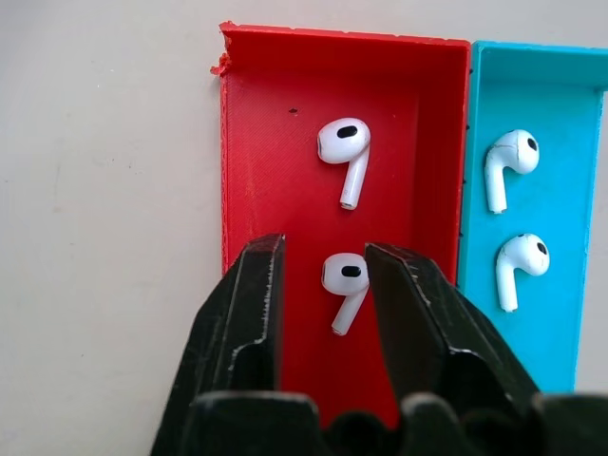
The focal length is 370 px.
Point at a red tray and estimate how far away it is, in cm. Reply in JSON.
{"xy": [290, 81], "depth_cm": 13.1}
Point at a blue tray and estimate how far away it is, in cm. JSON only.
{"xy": [543, 90], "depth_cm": 13.8}
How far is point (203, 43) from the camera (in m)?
0.135
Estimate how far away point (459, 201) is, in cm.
11.3
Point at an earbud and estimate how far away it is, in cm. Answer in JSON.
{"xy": [514, 151], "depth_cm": 13.2}
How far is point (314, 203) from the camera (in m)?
0.139
